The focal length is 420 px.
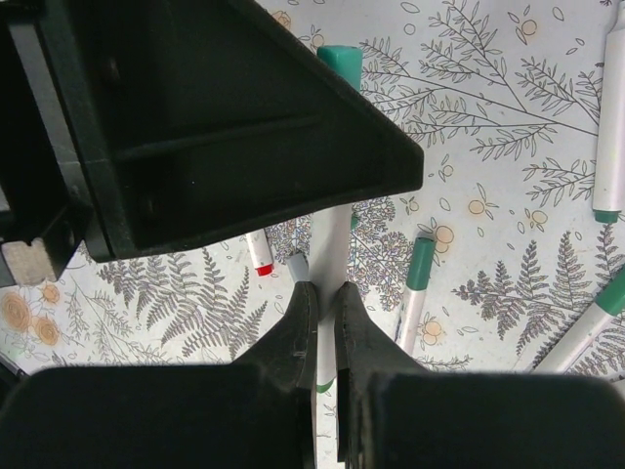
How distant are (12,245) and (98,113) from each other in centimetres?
2.8

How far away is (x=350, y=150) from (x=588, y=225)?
175mm

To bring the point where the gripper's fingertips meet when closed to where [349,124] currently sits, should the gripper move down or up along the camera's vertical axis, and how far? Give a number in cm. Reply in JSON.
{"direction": "up", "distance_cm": 4.9}

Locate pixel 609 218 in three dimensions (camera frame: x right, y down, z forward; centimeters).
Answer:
(15.1, -0.8, 20.6)

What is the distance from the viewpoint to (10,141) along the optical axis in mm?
81

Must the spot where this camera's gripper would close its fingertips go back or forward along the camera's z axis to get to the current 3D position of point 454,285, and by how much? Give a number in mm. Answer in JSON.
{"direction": "forward", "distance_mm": 102}

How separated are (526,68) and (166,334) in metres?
0.313

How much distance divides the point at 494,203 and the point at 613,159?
0.061m

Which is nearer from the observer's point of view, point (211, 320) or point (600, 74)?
point (600, 74)

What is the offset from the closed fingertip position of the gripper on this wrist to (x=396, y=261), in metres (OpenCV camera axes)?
(0.047, -0.003, 0.113)

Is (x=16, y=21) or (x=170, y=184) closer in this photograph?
(x=16, y=21)

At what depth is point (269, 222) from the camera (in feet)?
0.357

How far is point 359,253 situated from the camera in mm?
270

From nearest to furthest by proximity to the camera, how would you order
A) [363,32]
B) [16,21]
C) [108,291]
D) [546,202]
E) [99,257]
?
[16,21]
[99,257]
[546,202]
[363,32]
[108,291]

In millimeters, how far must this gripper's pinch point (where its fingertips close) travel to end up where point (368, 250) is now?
123

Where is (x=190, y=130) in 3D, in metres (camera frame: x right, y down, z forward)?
(-0.028, -0.024, 0.098)

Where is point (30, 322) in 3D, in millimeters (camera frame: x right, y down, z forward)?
(-265, 83, 406)

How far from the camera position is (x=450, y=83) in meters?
0.233

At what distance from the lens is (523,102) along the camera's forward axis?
0.221 meters

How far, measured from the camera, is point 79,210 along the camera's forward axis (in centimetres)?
8.9

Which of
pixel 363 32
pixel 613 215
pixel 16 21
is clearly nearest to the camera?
pixel 16 21

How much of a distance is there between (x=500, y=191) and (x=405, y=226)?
0.058 metres

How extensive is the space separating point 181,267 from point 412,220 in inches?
7.07

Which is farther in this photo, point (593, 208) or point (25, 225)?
point (593, 208)

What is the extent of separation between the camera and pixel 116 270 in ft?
1.154

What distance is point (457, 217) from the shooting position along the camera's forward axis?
0.244 meters

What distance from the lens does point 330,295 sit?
130mm
